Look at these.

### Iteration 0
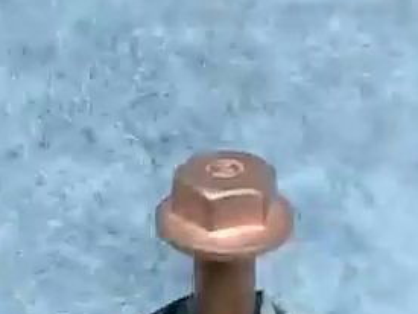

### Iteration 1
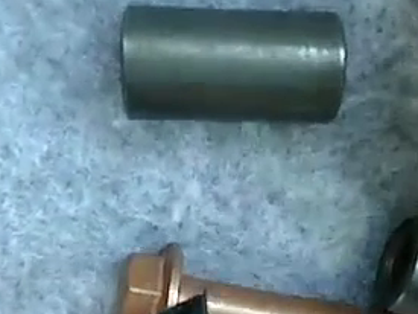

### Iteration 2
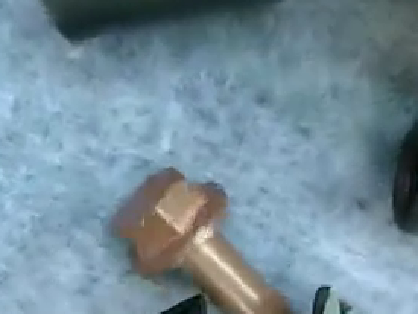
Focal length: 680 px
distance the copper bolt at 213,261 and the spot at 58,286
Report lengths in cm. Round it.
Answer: 3 centimeters
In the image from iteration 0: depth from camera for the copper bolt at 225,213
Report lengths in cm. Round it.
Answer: 10 centimeters
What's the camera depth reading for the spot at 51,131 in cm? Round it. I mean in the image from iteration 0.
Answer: 13 centimeters
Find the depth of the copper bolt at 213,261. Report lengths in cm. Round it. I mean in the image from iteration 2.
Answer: 12 centimeters
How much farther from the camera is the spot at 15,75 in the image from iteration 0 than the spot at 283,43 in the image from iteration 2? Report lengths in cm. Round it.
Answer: 2 centimeters
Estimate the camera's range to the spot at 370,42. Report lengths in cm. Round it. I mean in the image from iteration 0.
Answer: 12 centimeters
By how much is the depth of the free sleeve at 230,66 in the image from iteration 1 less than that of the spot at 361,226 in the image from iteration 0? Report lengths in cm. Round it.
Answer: 2 centimeters
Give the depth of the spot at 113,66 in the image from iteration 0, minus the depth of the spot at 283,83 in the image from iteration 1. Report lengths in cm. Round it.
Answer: 2 centimeters
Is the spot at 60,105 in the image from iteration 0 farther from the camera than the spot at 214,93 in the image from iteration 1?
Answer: yes
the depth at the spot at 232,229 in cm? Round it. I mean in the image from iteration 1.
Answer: 13 centimeters
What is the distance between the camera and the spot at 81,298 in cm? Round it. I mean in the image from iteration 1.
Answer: 13 centimeters
